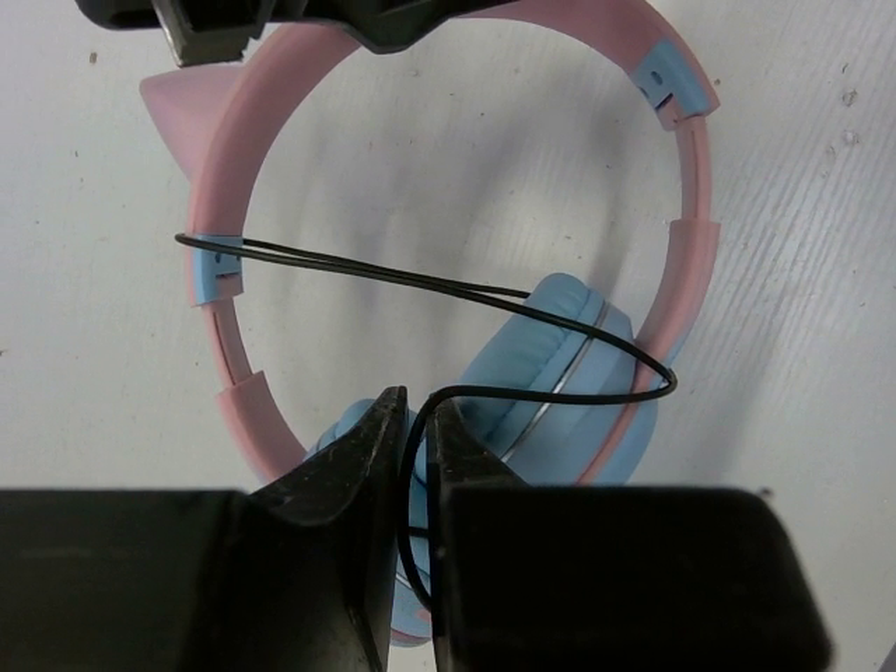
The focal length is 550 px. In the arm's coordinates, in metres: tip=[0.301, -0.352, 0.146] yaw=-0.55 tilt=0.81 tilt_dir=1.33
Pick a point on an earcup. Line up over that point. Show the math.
Earcup: pixel (573, 380)
Where the gripper would land: (506, 346)
Offset right in the picture ≈ 0.040 m
Offset up in the picture ≈ 0.004 m
Picture right, in the arm's axes = (cos(yaw), sin(yaw)) = (cos(-0.55), sin(-0.55)) = (0.853, -0.523)
Picture up, in the arm's axes = (-sin(yaw), cos(yaw)) = (0.523, 0.853)
Move = offset right · picture right + offset up · picture up = 0.040 · (0.853, -0.523) + 0.004 · (0.523, 0.853) = (0.036, -0.018) m
New position = tip + move = (0.301, -0.352) + (0.036, -0.018) = (0.337, -0.370) m
Length of the move = √(0.036² + (-0.018)²) = 0.040 m
Lined up to begin with (within 0.02 m)? 0.040 ≥ 0.02, so no
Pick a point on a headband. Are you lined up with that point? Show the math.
Headband: pixel (230, 168)
Where the gripper would land: (506, 346)
Offset right in the picture ≈ -0.064 m
Offset up in the picture ≈ 0.068 m
Picture right, in the arm's axes = (cos(yaw), sin(yaw)) = (cos(-0.55), sin(-0.55)) = (0.853, -0.523)
Picture up, in the arm's axes = (-sin(yaw), cos(yaw)) = (0.523, 0.853)
Move = offset right · picture right + offset up · picture up = -0.064 · (0.853, -0.523) + 0.068 · (0.523, 0.853) = (-0.019, 0.091) m
New position = tip + move = (0.301, -0.352) + (-0.019, 0.091) = (0.282, -0.261) m
Length of the move = √((-0.019)² + 0.091²) = 0.093 m
Lined up (within 0.02 m)? 0.093 ≥ 0.02, so no
